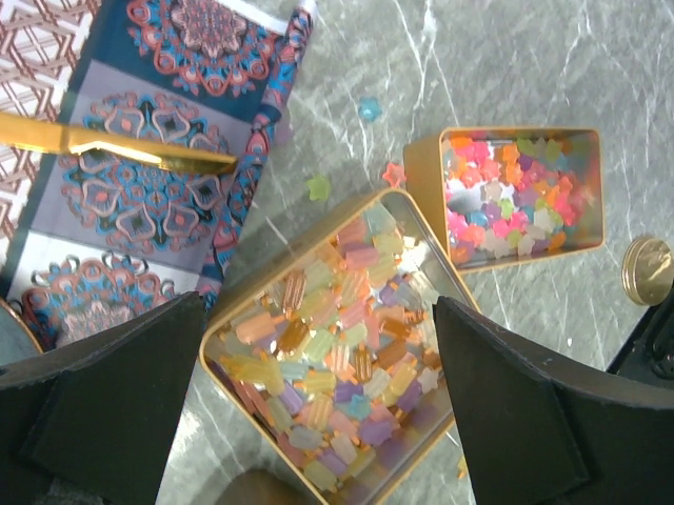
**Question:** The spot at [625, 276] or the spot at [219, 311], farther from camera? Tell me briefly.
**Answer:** Probably the spot at [625, 276].

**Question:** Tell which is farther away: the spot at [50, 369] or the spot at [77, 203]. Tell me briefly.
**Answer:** It's the spot at [77, 203].

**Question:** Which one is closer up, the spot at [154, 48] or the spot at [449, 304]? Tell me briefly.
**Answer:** The spot at [449, 304], I think.

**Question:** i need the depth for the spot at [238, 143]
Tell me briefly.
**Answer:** Somewhere near 30.1 cm.

